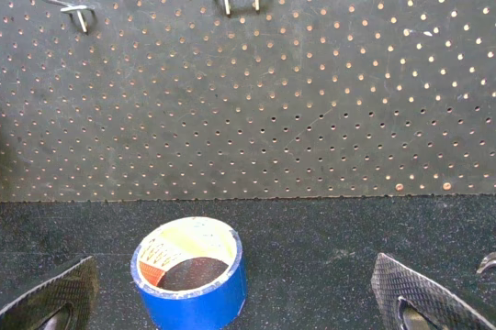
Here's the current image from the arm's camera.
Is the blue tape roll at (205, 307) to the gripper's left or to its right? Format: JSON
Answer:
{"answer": "left"}
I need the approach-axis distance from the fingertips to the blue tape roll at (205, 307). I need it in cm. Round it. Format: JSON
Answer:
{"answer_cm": 7}
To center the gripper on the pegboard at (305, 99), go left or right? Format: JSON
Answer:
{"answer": "right"}
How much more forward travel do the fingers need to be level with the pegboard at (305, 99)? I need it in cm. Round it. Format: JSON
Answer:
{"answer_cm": 24}
